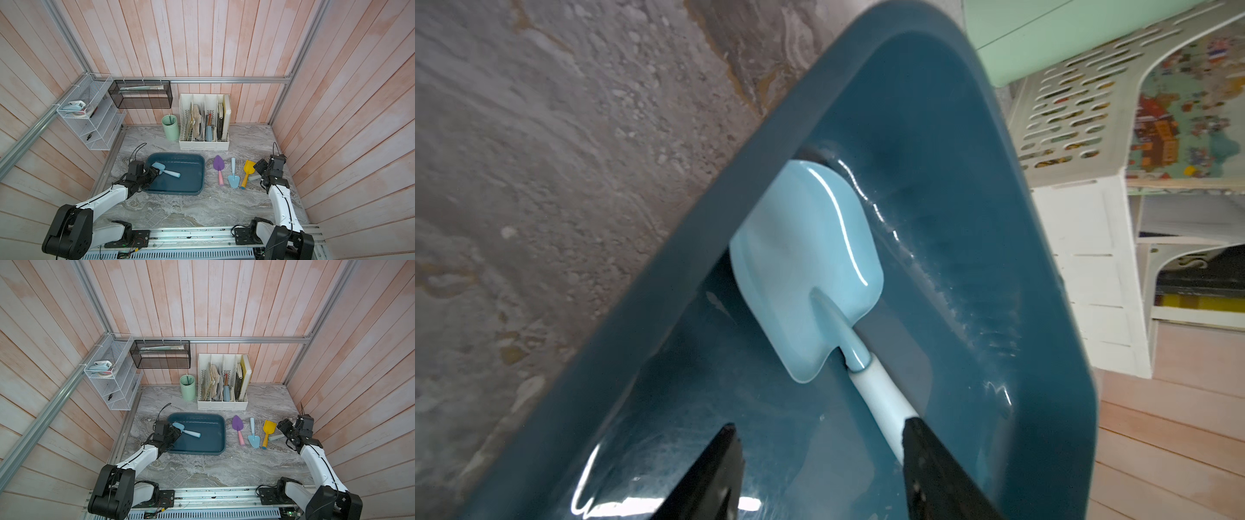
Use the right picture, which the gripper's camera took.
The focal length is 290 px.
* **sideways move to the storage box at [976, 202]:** Right 0.075m
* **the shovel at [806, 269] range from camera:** 0.141m
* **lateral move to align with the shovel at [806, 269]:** Left 0.008m
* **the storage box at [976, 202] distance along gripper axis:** 0.078m
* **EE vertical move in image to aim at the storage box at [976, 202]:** Up
